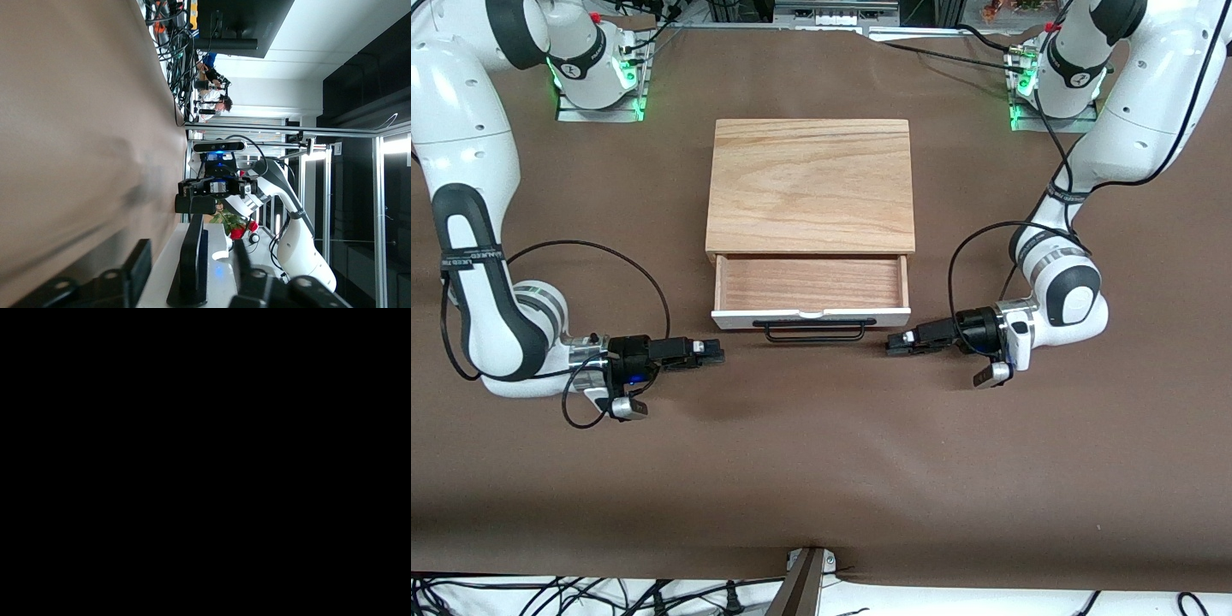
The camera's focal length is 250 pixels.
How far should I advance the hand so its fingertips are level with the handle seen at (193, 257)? About 23 mm
